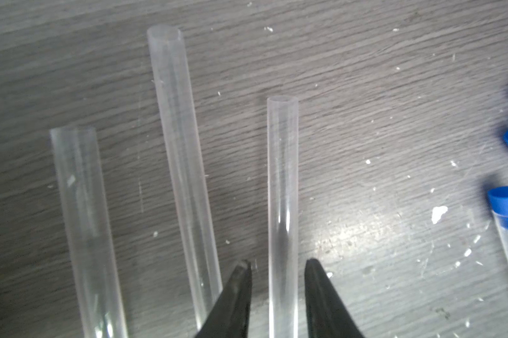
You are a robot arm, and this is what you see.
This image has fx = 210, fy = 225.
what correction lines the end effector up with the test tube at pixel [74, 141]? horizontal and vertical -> You'd go 3.7 inches to the left and 1.8 inches up.
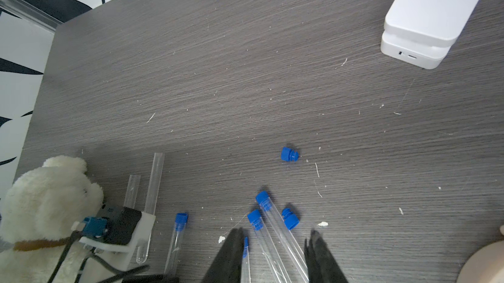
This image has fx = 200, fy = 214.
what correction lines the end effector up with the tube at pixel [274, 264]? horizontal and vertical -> You'd go 0.4 inches to the left and 6.2 inches down.
